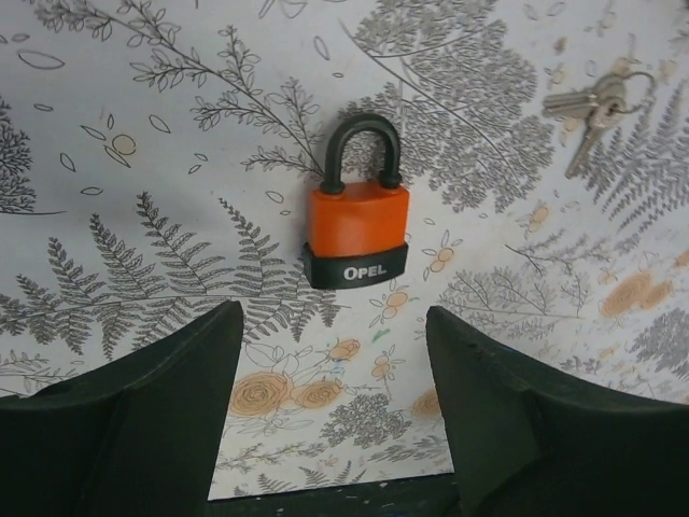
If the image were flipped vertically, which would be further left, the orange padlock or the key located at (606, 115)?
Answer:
The orange padlock
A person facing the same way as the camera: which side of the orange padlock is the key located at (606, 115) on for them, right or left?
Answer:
Right
